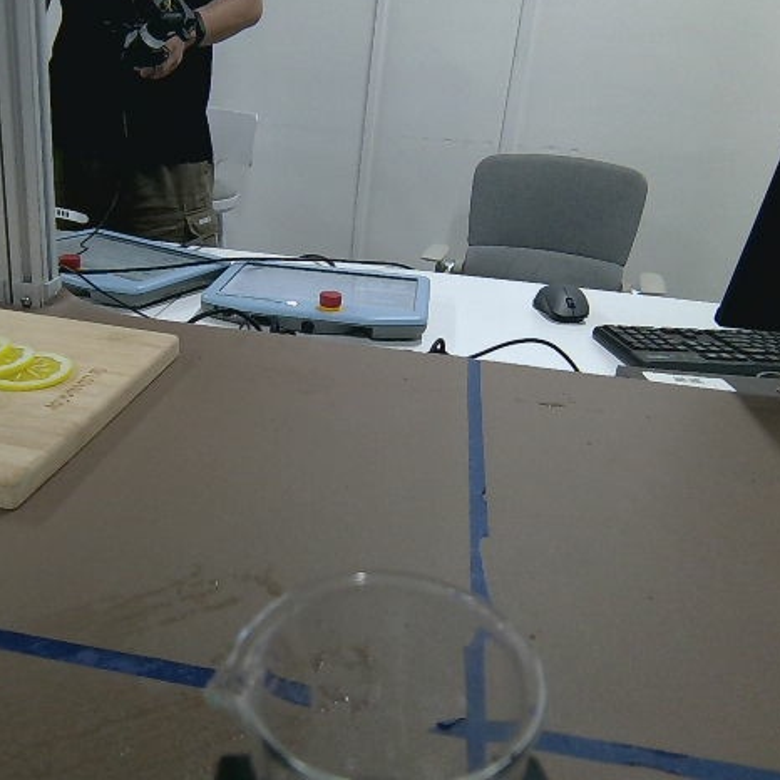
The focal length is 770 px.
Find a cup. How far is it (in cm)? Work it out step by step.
Pixel: (372, 675)
Opposite edges: (213, 676), (543, 676)
Size in pixels = 543 - 213 = 330 px
True size: about 13.1 cm
Distance from the camera = focal length * true size / size in pixels = 770 * 13.1 / 330 = 30.6 cm
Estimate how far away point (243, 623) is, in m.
0.33
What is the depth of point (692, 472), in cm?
49.2
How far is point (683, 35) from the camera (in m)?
2.20
